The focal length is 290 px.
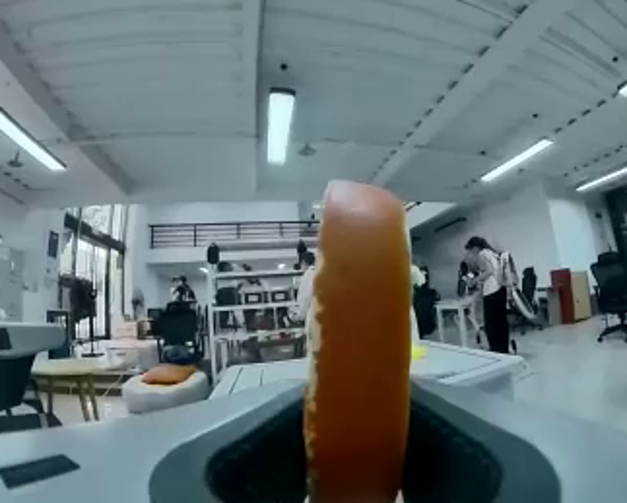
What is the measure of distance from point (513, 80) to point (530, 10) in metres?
0.98

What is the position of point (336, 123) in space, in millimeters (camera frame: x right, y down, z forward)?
(243, -1467, 3162)

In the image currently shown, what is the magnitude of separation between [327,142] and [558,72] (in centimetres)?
277.9

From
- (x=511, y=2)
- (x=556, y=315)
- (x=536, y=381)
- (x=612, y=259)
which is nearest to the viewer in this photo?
(x=511, y=2)

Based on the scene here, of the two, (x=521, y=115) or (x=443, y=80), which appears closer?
(x=443, y=80)

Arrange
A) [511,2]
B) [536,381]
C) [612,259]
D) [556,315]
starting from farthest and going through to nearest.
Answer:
[556,315]
[612,259]
[536,381]
[511,2]

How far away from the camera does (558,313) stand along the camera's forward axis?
4103 millimetres

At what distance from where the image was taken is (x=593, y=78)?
197.4cm

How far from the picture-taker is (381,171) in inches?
174.22

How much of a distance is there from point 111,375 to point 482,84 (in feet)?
17.81

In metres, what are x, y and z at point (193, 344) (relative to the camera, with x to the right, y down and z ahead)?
(-1.668, 1.280, 3.902)

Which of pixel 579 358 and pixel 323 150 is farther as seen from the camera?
pixel 323 150

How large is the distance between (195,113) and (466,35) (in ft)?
8.72

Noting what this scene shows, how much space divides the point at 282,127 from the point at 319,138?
103.5 centimetres

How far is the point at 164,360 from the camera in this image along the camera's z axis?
3.54m

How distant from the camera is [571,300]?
3928 millimetres

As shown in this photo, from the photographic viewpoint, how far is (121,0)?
4.760ft

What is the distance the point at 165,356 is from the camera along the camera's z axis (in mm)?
3519

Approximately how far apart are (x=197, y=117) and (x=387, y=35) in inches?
80.16

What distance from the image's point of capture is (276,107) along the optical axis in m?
2.26

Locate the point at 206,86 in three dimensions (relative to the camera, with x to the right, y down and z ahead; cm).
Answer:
(-101.1, -148.3, 241.7)

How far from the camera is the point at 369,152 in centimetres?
384.8

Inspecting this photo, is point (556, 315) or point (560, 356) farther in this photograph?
point (556, 315)
